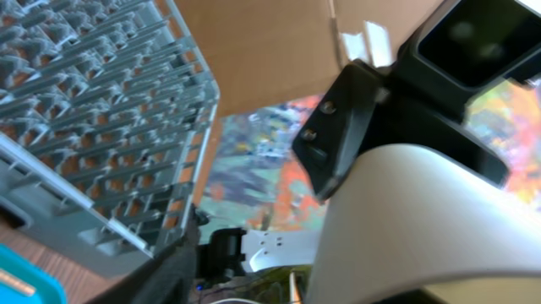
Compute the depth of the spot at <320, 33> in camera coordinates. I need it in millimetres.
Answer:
Close to 776 millimetres.
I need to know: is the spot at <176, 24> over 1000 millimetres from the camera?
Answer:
No
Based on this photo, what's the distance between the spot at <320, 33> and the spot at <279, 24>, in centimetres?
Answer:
They're about 12.0 centimetres apart.
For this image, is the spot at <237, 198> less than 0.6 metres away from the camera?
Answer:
No
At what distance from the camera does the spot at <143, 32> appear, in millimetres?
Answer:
Its depth is about 558 millimetres.
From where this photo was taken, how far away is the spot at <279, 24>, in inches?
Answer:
Approximately 30.0 inches.
